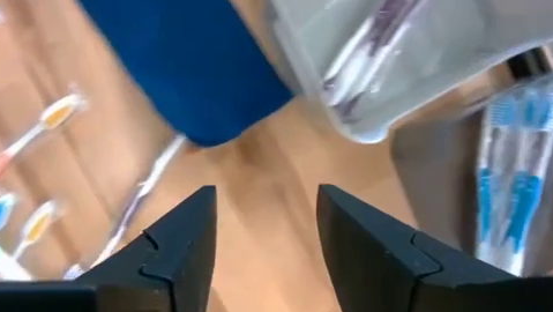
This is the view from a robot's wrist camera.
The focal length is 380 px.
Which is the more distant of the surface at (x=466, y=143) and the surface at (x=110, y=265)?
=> the surface at (x=466, y=143)
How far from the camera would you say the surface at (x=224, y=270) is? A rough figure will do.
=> approx. 30 cm
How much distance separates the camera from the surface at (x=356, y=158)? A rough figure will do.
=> approx. 32 cm
